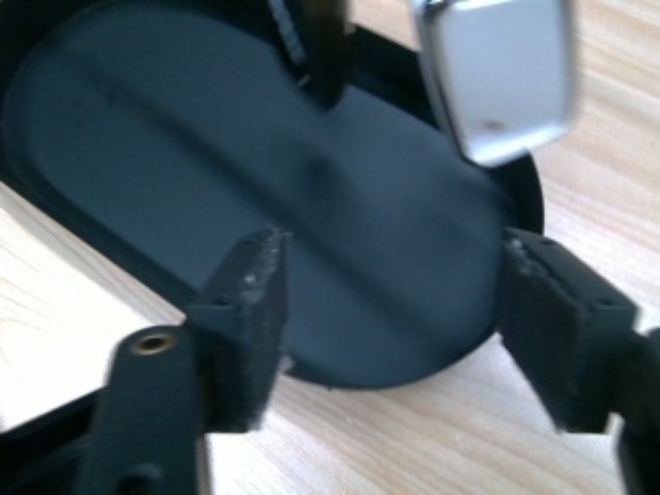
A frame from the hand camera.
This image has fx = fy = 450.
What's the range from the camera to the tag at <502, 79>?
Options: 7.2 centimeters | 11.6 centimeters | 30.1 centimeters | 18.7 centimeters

11.6 centimeters

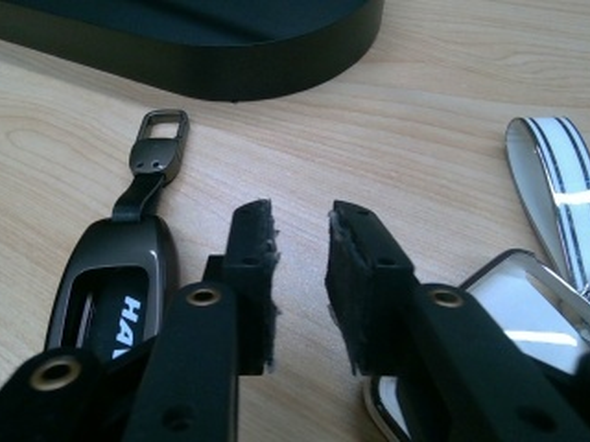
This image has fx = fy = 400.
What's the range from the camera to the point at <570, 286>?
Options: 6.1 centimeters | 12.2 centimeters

12.2 centimeters

